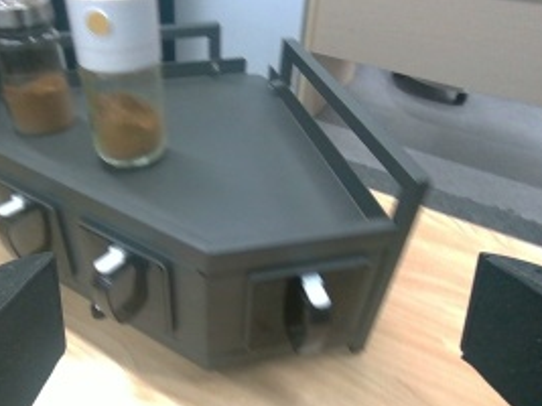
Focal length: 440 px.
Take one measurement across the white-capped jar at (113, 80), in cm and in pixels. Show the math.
True span: about 5.8 cm
Edges: (81, 83), (158, 76)
Span in pixels = sqrt((158 - 81)^2 + (83 - 76)^2) = 77 px
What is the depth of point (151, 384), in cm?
38.7
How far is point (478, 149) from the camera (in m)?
1.865
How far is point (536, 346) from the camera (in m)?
0.078
